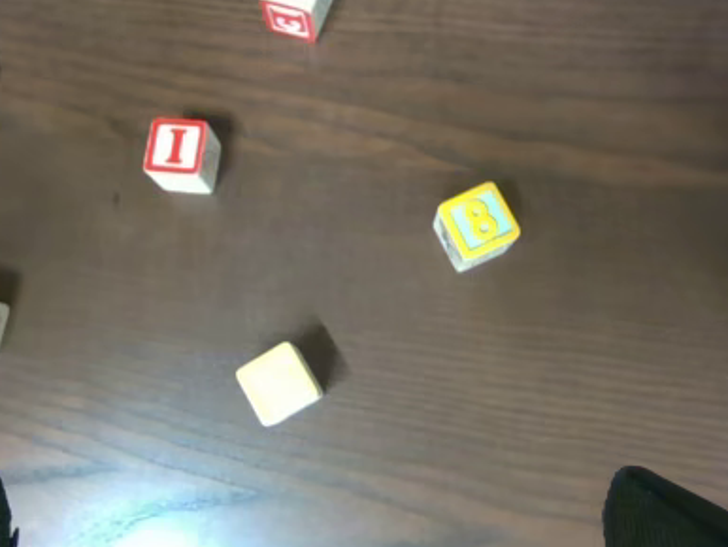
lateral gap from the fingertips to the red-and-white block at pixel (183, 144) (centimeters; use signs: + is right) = -6
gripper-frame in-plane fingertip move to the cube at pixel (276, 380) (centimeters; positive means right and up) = -1, -9
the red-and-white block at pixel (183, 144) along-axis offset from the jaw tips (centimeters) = 25
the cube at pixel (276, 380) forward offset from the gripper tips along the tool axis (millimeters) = 173
